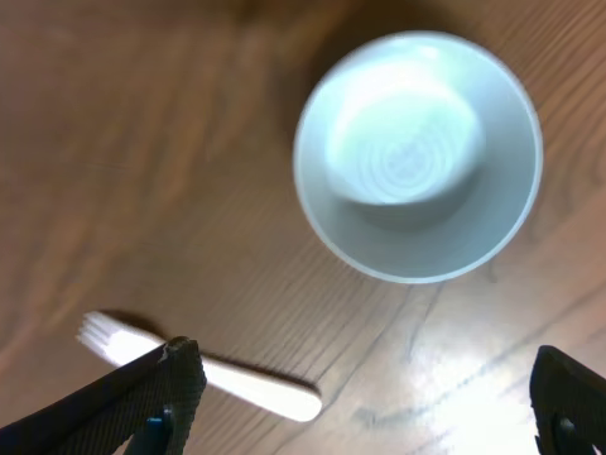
Own-frame vertical TCP shift toward the white bowl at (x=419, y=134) ... Up
left/right shift for the white bowl ... Right: 3.3 cm
viewer distance to the white bowl ... 24.0 cm
